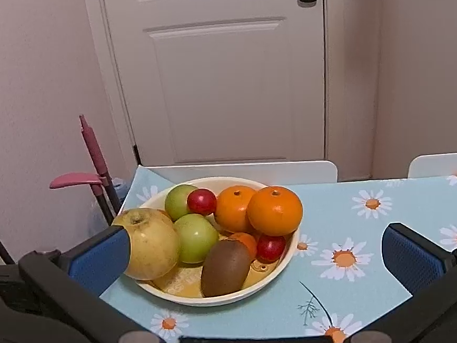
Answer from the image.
A point one quarter of the way from the brown kiwi toward the yellow pear lies on which side of the brown kiwi, right or left?
Answer: left
From the viewpoint of someone looking back toward the camera, is the yellow pear on their left or right?
Answer: right
